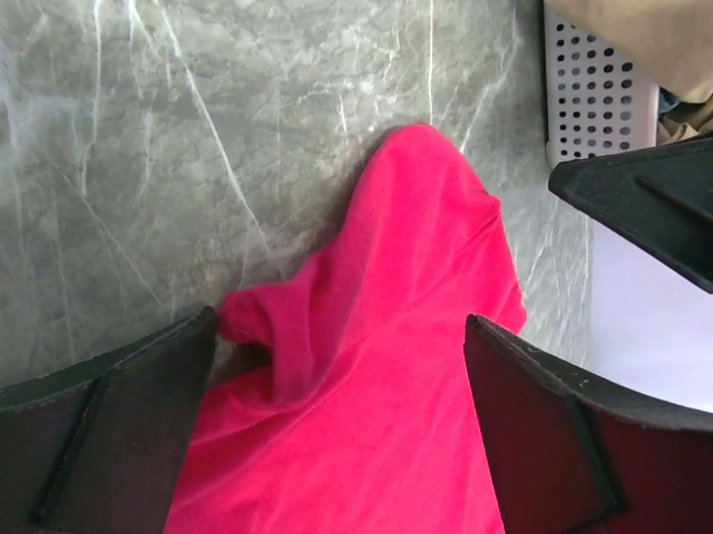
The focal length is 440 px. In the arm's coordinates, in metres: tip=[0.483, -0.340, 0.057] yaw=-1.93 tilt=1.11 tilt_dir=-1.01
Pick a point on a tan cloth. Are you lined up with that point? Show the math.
Tan cloth: pixel (666, 33)
Where the gripper would land if lowered vertically: (300, 314)
Error right in the picture ~ 0.231 m
Error up in the picture ~ 0.157 m
Picture right, in the arm's axes = (cos(yaw), sin(yaw)) = (cos(-1.93), sin(-1.93)) = (-0.352, -0.936)
Picture up, in the arm's axes = (-sin(yaw), cos(yaw)) = (0.936, -0.352)
Move = error right * picture right + error up * picture up = 0.231 * (-0.352, -0.936) + 0.157 * (0.936, -0.352) = (0.066, -0.271) m
Target = tip + move = (0.483, -0.340) + (0.066, -0.271) = (0.549, -0.611) m
Distance to move = sqrt(0.066**2 + (-0.271)**2) = 0.279 m
Lined up (within 0.02 m)? 0.279 >= 0.02, so no
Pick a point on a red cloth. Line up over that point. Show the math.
Red cloth: pixel (350, 436)
Where the gripper would land if lowered vertically: (300, 314)
Error right in the picture ~ 0.051 m
Error up in the picture ~ -0.071 m
Picture right, in the arm's axes = (cos(yaw), sin(yaw)) = (cos(-1.93), sin(-1.93)) = (-0.352, -0.936)
Picture up, in the arm's axes = (-sin(yaw), cos(yaw)) = (0.936, -0.352)
Move = error right * picture right + error up * picture up = 0.051 * (-0.352, -0.936) + (-0.071) * (0.936, -0.352) = (-0.084, -0.023) m
Target = tip + move = (0.483, -0.340) + (-0.084, -0.023) = (0.399, -0.363) m
Distance to move = sqrt((-0.084)**2 + (-0.023)**2) = 0.087 m
Lined up already (within 0.02 m)? 0.087 >= 0.02, so no
